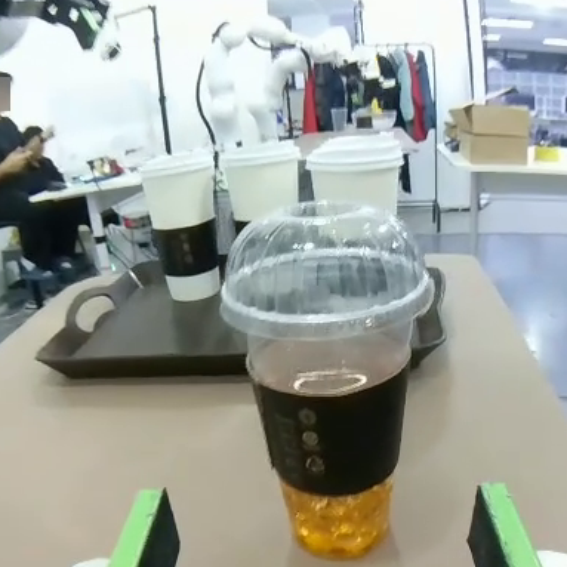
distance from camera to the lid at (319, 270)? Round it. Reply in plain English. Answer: It's 0.20 m away.
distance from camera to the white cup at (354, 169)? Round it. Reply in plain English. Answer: It's 0.44 m away.
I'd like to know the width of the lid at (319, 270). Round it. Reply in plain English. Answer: I'd say 0.08 m.
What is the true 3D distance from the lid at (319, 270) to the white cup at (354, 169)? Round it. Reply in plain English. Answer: ~0.27 m
